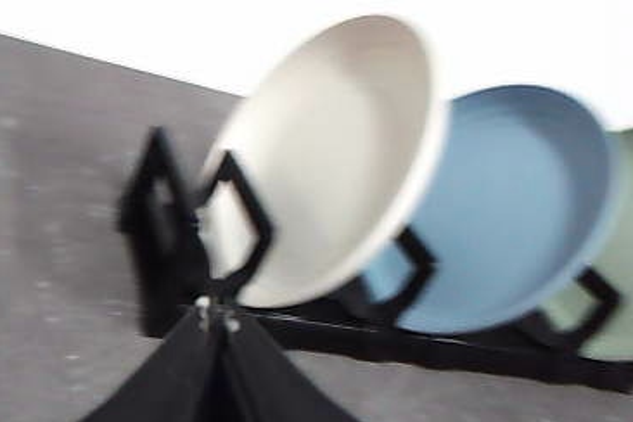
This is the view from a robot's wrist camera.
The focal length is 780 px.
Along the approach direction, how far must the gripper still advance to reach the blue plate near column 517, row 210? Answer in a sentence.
Along where the gripper points, the separation between its tips and the blue plate near column 517, row 210 is 36.8 cm.
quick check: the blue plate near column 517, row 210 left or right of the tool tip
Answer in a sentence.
Aligning the TCP with the blue plate near column 517, row 210 requires a shift to the right.
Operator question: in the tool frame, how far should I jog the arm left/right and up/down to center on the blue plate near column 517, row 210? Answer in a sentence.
The sideways and vertical offset from the gripper's axis to the blue plate near column 517, row 210 is 20.1 cm right and 13.9 cm down.
